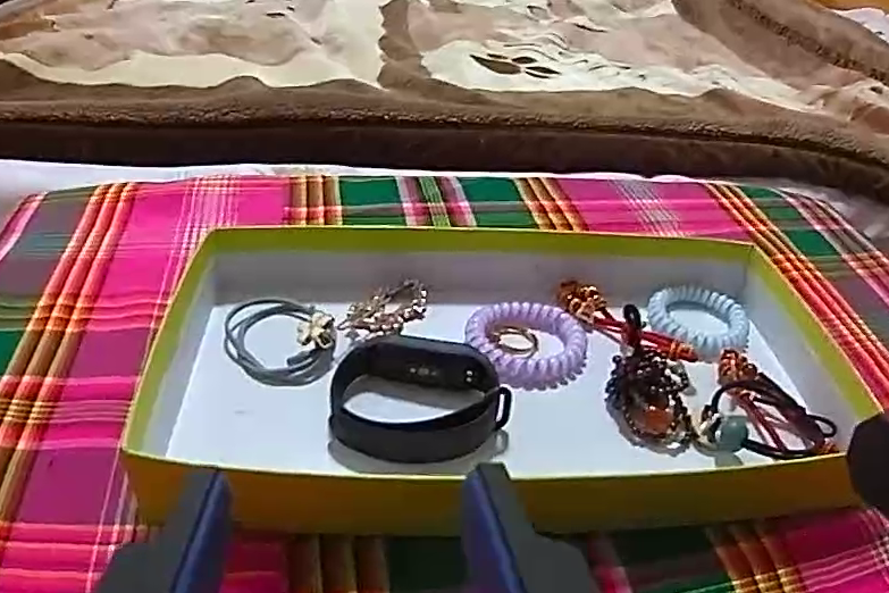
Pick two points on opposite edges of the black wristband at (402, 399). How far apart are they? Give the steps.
True span ≈ 6.8 cm
Edges: (330, 397), (509, 403)
Span in pixels = √((509 - 330)² + (403 - 397)²) = 179 px
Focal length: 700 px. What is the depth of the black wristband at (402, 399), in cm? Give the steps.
Depth = focal length · true span / span in pixels = 700 · 6.8 / 179 = 26.6 cm
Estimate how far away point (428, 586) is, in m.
0.20
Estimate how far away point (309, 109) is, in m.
0.57
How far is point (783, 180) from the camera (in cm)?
56.2
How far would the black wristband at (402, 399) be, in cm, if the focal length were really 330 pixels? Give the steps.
Depth = focal length · true span / span in pixels = 330 · 6.8 / 179 = 12.5 cm
